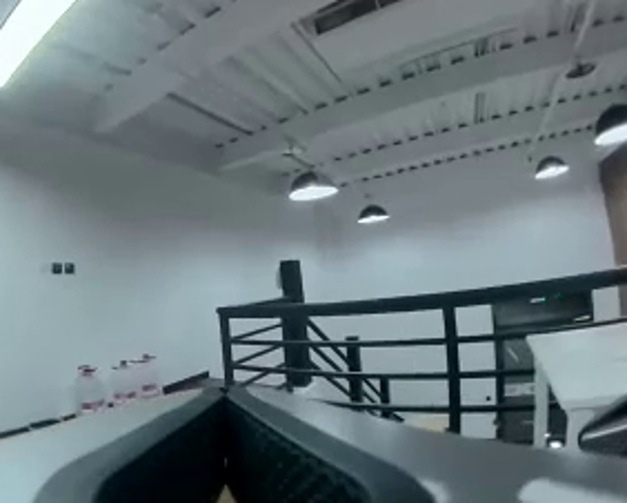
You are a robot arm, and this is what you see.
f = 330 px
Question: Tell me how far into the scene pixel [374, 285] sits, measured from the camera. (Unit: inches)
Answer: 239.3 in

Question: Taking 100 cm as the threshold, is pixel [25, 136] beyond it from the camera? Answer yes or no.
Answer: Yes

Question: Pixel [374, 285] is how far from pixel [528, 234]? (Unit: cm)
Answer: 264.1 cm

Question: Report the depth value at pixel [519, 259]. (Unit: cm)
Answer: 521.5 cm

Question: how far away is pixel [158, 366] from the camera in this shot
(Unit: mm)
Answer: 2956 mm

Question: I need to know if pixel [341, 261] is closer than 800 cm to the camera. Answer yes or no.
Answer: Yes

